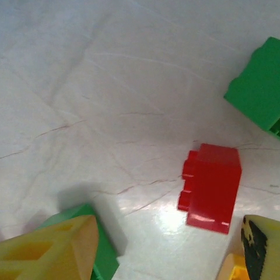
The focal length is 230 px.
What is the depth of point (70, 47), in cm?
12.9
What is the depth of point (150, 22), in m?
0.116
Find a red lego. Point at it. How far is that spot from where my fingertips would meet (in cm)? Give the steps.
Where the fingertips would meet: at (168, 227), depth ≈ 9.3 cm
Red lego: at (210, 188), depth ≈ 9.8 cm
Ahead = object depth − fingertip depth = 9.8 − 9.3 = 0.5 cm
Right of the fingertips ≈ 1.8 cm
Down from the fingertips ≈ -1.5 cm
Total distance = √(ahead² + right² + down²) = √(0.5² + 1.8² + (-1.5)²) = 2.4 cm
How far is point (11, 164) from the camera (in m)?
0.160
